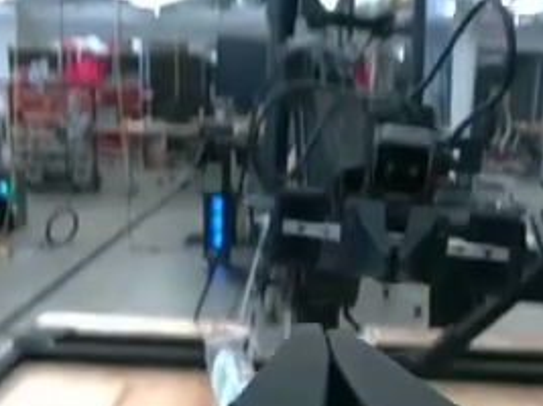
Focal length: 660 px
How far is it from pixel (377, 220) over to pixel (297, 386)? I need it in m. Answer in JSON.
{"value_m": 0.391}

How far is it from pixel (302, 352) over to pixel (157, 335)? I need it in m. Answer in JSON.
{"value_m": 0.627}

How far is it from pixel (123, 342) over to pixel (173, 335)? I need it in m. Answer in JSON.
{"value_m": 0.054}

